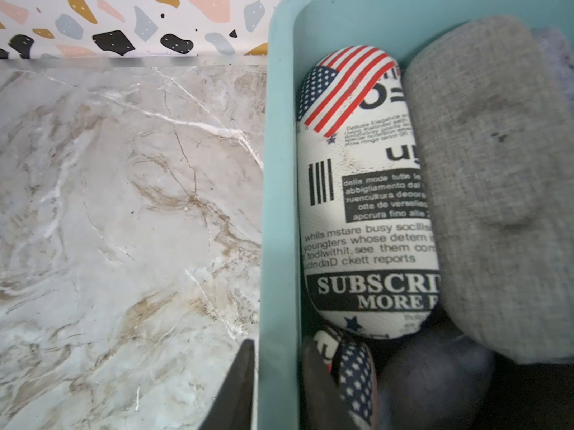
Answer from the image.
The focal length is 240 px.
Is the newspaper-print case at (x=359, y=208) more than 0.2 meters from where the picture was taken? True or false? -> False
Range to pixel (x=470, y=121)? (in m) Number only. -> 0.117
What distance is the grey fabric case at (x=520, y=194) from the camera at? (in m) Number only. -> 0.099
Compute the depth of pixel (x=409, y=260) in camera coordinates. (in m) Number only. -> 0.102
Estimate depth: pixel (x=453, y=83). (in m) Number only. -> 0.128
